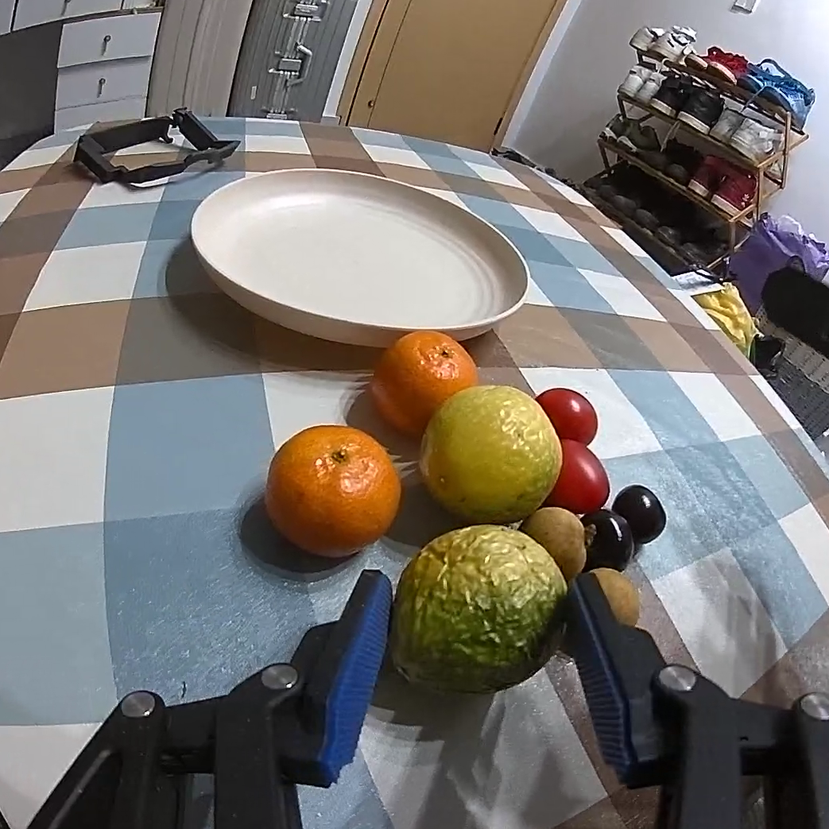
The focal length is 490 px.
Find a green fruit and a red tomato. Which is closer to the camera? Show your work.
Green fruit: at (480, 595), depth ≈ 11.0 cm
Red tomato: at (572, 416), depth ≈ 23.1 cm
Compare the depths: 11.0 < 23.1
Closer: green fruit
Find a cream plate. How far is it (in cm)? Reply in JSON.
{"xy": [334, 254], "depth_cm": 30.3}
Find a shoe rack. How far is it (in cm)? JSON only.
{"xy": [771, 172], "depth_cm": 139.2}
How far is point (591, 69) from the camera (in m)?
2.063
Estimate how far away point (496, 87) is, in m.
2.264
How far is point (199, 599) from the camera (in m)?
0.143
